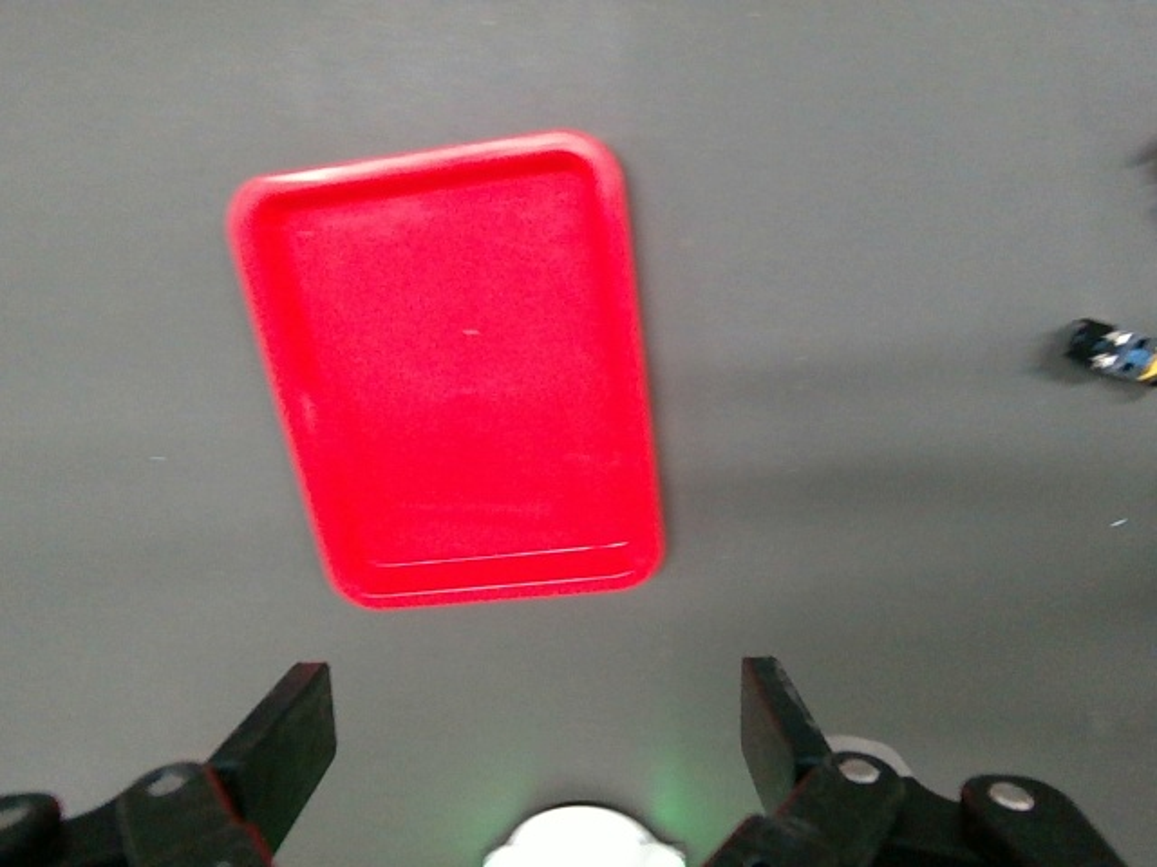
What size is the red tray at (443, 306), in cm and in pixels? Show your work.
Actual size ≈ 32.8 cm
Edge pixels: (418, 154), (486, 598)
Apparent size = sqrt((486 - 418)^2 + (598 - 154)^2) = 449 px
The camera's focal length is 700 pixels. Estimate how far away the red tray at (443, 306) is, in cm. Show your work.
Depth = focal length * actual size / apparent size = 700 * 32.8 / 449 = 51.1 cm
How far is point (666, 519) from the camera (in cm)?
55.3
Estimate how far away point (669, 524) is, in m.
0.554
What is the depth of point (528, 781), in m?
0.653
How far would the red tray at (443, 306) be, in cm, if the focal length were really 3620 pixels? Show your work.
Depth = focal length * actual size / apparent size = 3620 * 32.8 / 449 = 264.4 cm
